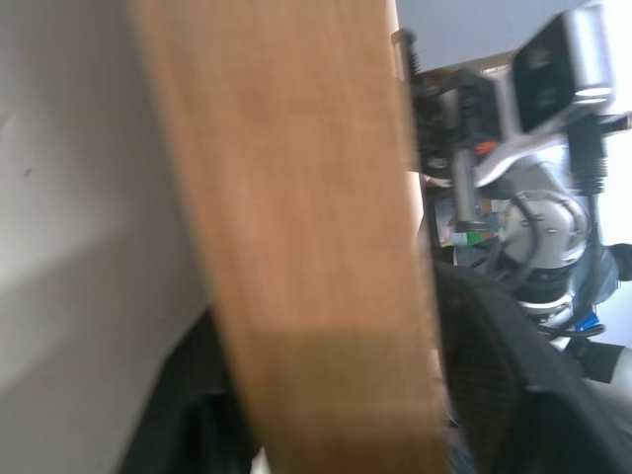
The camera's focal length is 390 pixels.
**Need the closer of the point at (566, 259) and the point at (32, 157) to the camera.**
The point at (32, 157), it seems.

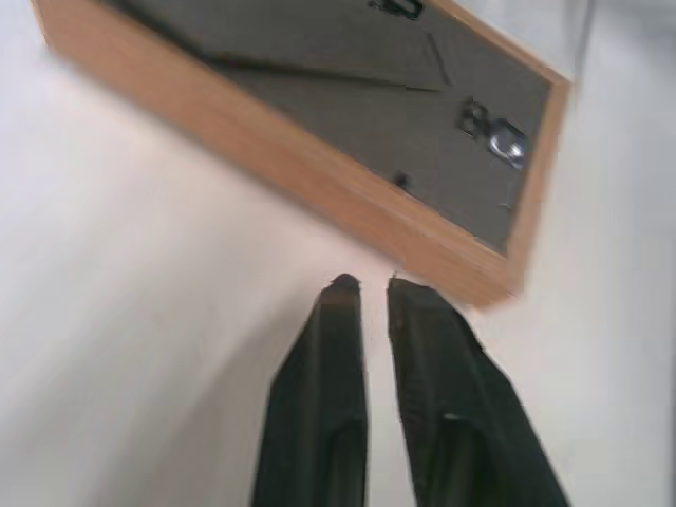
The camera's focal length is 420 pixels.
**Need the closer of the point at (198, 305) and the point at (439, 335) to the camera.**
The point at (439, 335), it seems.

